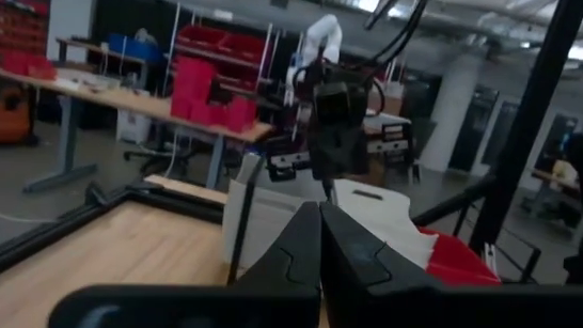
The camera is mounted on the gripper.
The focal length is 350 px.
* **the surface at (120, 197) depth from viewpoint:** 2.3 feet
* **the surface at (51, 11) range from camera:** 14.4 feet
* **sensor-to-surface at (223, 133) distance:** 7.2 feet
